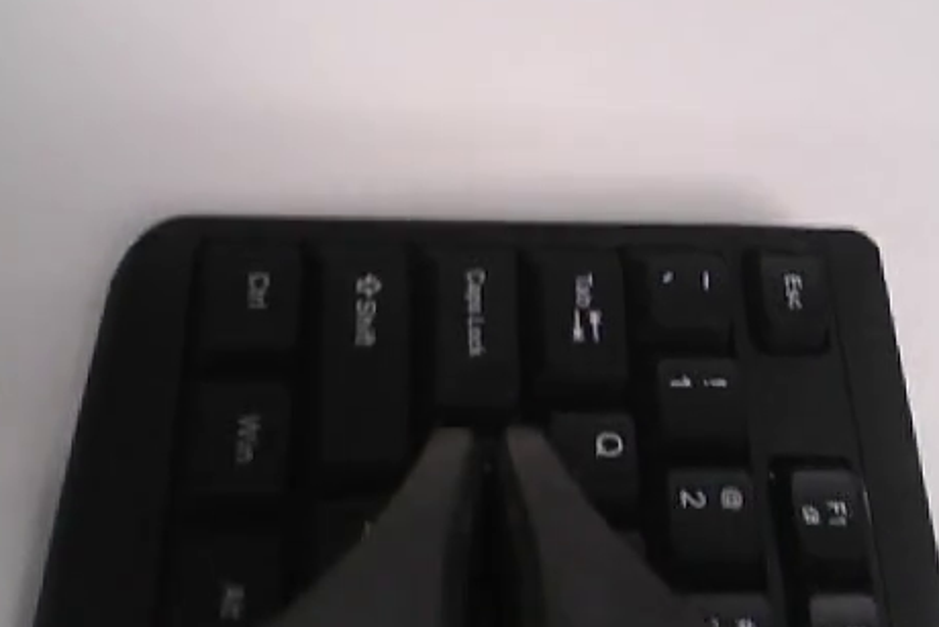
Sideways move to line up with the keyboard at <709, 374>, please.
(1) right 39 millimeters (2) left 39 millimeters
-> 1
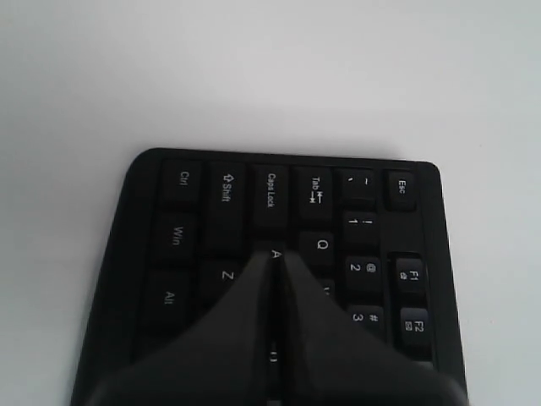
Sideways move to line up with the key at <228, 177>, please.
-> Left 18 millimeters.
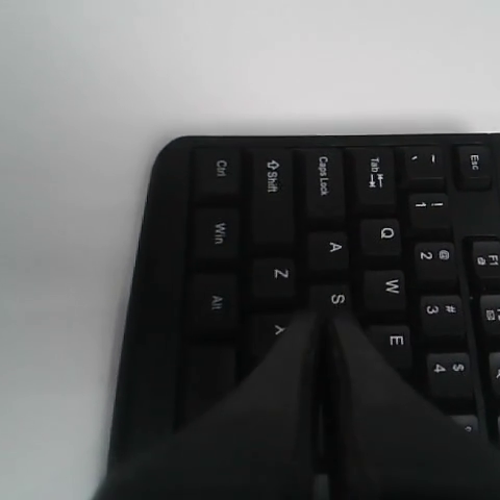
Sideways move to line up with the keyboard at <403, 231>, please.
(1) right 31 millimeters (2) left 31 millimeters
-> 1
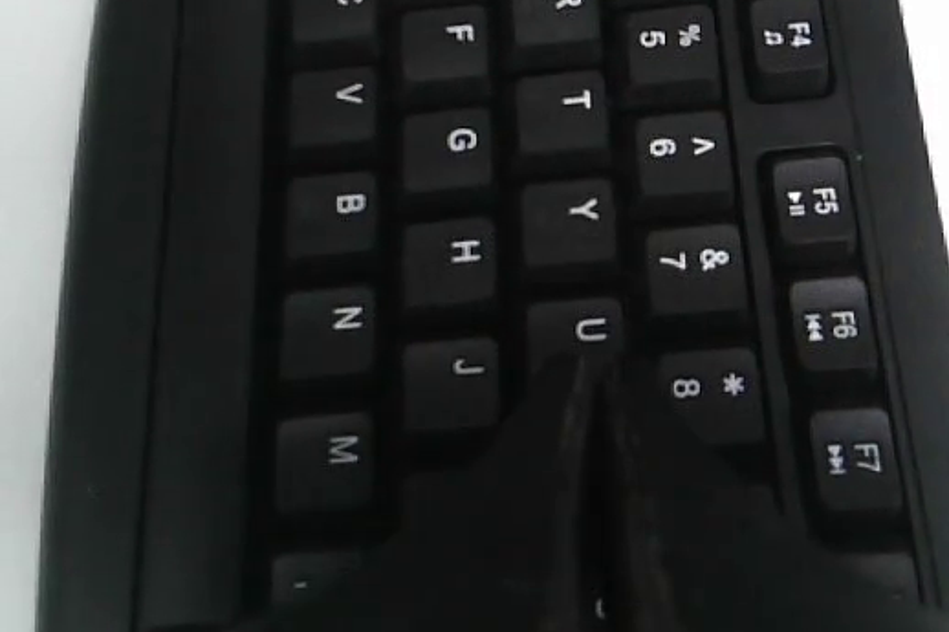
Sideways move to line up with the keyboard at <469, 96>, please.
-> Left 20 millimeters.
